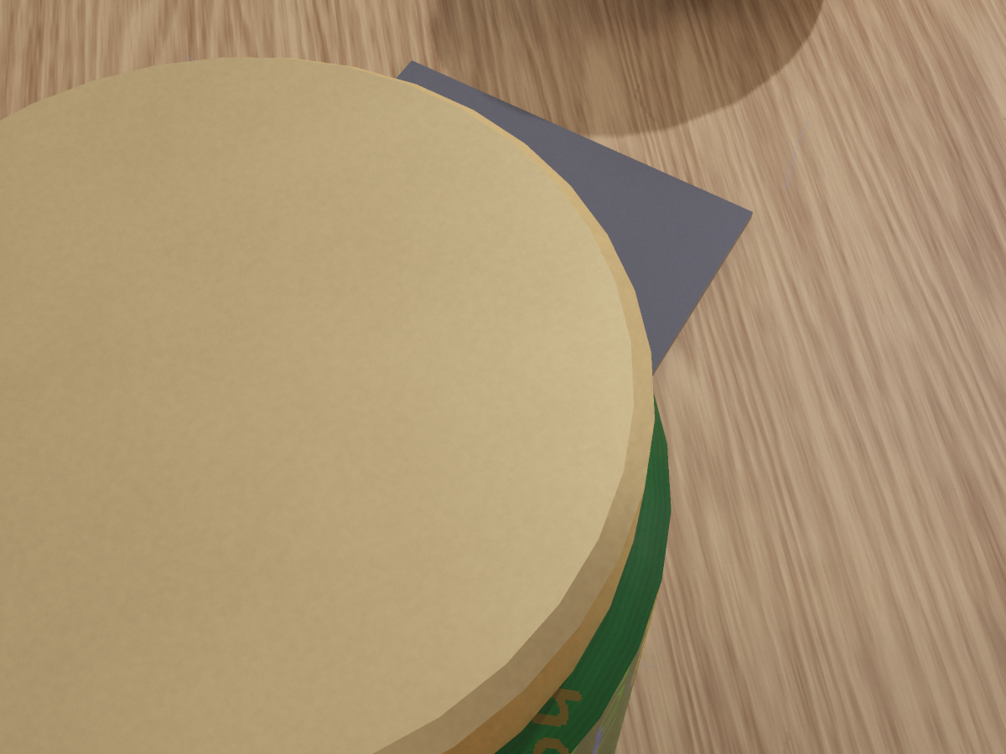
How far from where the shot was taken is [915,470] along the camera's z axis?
246 millimetres

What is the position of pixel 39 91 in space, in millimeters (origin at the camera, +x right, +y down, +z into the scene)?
(-103, -64, 295)

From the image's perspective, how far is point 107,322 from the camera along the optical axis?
0.12 meters

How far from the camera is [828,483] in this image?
0.24m

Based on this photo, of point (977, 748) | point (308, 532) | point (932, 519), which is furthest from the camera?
point (932, 519)

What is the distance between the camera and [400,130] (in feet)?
0.43

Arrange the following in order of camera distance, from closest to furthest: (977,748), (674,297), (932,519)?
(977,748) < (932,519) < (674,297)

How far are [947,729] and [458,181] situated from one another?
0.14m

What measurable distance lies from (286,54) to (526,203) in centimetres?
19.1

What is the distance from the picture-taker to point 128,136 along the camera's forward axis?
0.13 m

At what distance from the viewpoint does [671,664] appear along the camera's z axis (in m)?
0.23

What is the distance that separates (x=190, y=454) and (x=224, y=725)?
0.078 feet

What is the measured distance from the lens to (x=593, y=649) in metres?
0.12

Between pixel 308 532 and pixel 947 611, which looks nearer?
pixel 308 532

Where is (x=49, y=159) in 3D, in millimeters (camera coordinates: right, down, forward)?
(-44, -21, 129)

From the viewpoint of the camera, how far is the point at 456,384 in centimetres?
11.6

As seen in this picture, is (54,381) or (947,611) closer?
(54,381)

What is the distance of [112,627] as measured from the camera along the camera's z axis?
0.10 metres

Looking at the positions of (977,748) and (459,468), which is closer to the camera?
(459,468)

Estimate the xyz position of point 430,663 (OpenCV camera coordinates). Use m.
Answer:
(-0.006, 0.022, 0.102)

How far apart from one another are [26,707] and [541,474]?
4.4 cm

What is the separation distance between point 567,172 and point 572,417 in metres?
0.17
